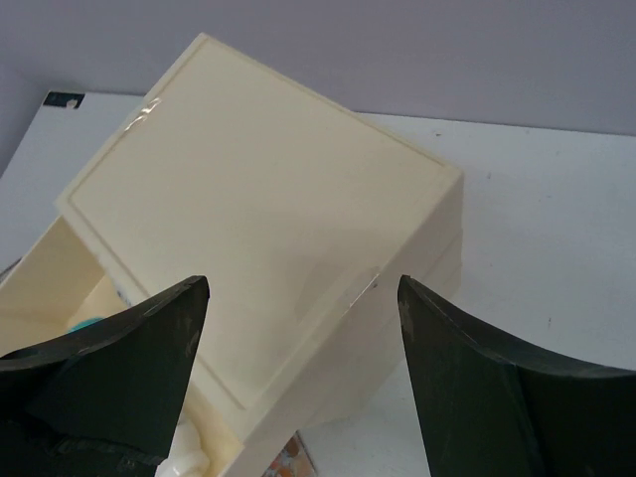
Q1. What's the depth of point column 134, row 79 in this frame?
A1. I'd say 63.5 centimeters.

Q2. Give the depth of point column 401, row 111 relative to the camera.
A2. About 49.1 centimeters from the camera.

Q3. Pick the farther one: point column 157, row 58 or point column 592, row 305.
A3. Point column 157, row 58 sits farther back.

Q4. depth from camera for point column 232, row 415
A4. 18.9 centimeters.

